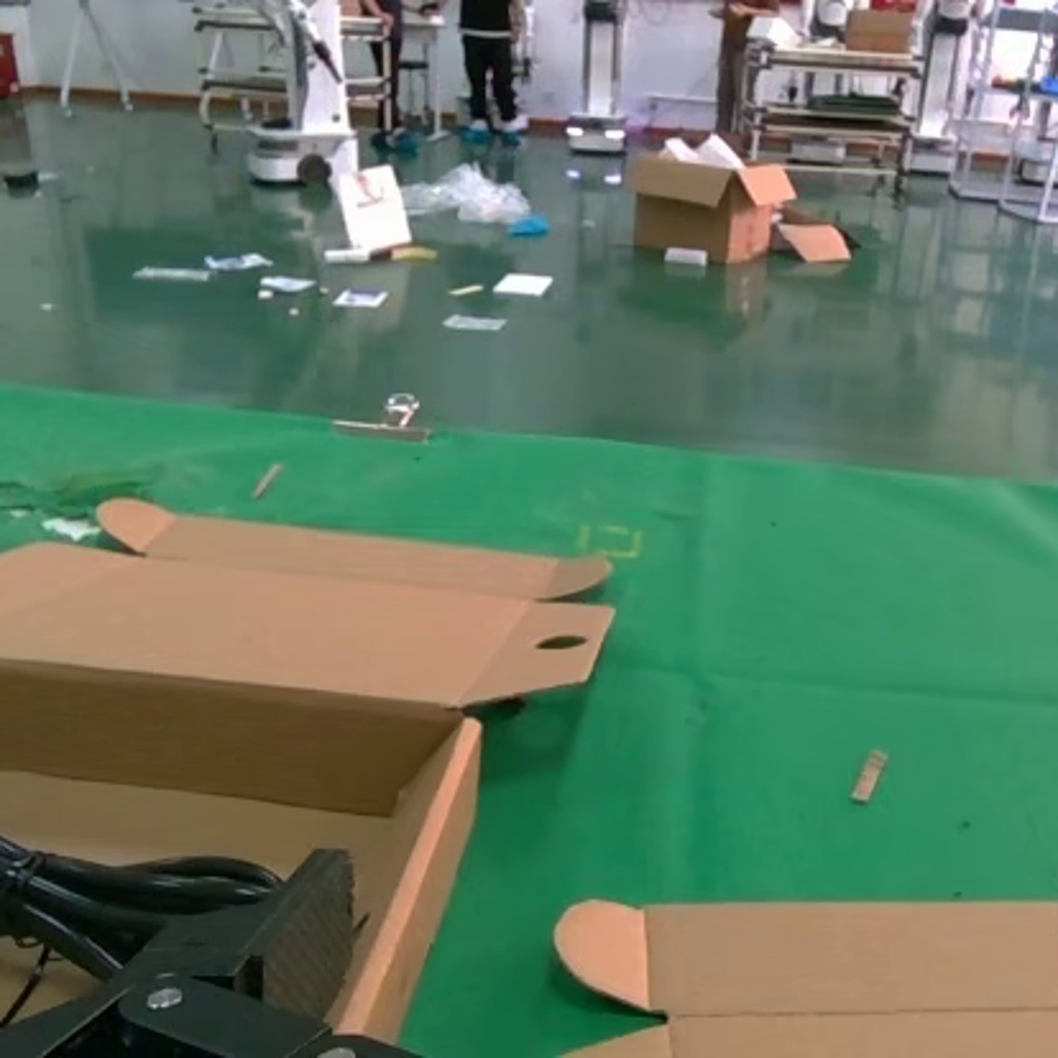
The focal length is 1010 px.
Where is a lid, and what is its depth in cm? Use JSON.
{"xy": [152, 532], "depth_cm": 59.7}
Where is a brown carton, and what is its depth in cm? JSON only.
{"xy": [704, 208], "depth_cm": 413.2}
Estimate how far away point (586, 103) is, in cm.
593.8
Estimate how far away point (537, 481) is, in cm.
70.4
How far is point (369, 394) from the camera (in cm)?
282.0
